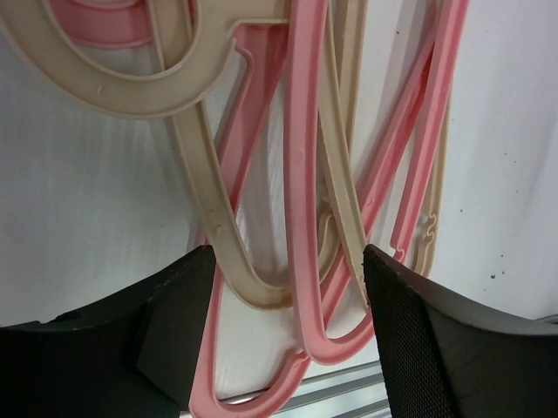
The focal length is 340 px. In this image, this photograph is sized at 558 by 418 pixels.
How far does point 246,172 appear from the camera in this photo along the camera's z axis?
0.574 feet

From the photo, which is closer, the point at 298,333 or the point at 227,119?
the point at 227,119

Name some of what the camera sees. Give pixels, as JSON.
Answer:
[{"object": "beige hanger", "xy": [218, 218]}, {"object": "pink hanger", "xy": [301, 173]}]

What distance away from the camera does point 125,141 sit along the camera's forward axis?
146 millimetres

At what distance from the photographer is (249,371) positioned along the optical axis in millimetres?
214

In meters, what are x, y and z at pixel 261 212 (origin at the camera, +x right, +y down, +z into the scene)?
(-0.012, 0.002, 0.190)

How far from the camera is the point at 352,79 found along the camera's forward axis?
188 mm

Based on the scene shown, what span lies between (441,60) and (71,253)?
0.22 metres

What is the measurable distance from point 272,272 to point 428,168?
0.386 feet

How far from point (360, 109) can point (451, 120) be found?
3.60 inches

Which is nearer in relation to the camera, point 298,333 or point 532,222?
point 298,333

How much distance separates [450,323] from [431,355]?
0.046 ft

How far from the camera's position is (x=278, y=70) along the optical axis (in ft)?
0.55

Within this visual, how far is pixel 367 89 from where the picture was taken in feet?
0.67

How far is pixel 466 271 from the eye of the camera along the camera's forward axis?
31.7 cm

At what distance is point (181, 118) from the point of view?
145 mm

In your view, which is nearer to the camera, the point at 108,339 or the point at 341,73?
the point at 108,339

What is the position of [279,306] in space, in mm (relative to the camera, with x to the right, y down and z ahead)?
(-2, 57, 199)
